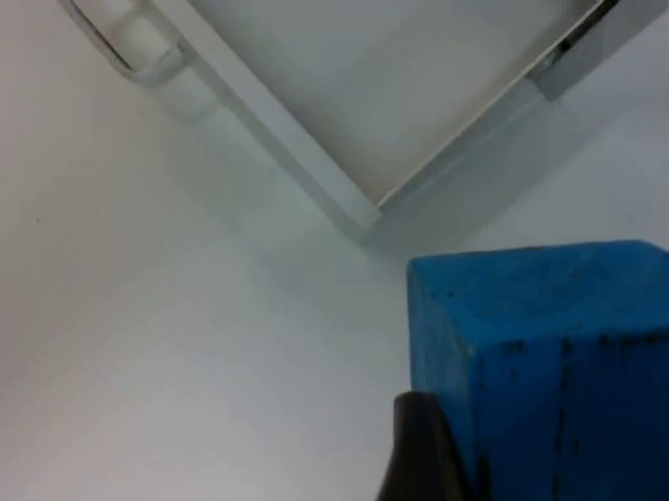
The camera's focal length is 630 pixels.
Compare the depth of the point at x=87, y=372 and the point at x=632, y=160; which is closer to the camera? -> The point at x=87, y=372
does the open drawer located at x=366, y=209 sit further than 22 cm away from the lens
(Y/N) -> Y
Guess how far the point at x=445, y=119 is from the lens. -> ~35.9 cm
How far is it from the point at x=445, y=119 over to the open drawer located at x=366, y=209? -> ~7.0 cm
